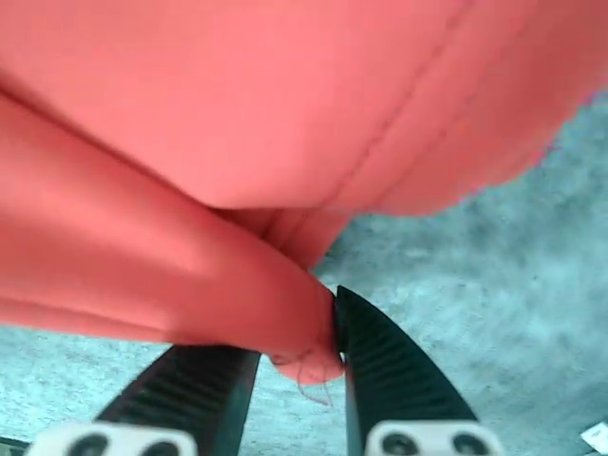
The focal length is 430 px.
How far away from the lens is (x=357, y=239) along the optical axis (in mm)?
117

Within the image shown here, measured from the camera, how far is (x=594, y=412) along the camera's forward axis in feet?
0.578

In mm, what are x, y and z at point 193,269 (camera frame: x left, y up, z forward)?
(21, -9, 87)

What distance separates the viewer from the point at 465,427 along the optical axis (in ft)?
0.254

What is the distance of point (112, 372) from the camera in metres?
0.183

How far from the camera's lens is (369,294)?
0.435 feet

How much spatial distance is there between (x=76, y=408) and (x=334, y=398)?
13.1 cm

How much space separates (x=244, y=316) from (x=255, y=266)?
1.1 cm

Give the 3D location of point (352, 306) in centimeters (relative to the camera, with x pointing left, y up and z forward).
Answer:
(-1.4, -2.2, 11.4)

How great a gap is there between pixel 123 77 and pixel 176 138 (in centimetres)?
1.6

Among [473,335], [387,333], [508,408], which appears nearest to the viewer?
[387,333]

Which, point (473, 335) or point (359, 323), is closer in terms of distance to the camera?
point (359, 323)

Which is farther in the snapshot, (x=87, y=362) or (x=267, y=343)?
(x=87, y=362)

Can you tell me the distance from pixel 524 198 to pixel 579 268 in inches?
1.29

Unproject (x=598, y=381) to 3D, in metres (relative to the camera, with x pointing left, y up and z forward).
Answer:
(-0.110, -0.058, 0.158)

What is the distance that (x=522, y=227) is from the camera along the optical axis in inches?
4.26

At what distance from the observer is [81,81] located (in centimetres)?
9.1

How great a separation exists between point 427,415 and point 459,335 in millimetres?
69

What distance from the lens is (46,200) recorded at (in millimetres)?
76

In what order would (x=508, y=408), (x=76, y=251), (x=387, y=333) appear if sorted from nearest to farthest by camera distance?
(x=76, y=251), (x=387, y=333), (x=508, y=408)

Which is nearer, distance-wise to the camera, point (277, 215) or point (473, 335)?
point (277, 215)

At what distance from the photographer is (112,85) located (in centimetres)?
9.1

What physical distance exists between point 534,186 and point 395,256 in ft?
0.126
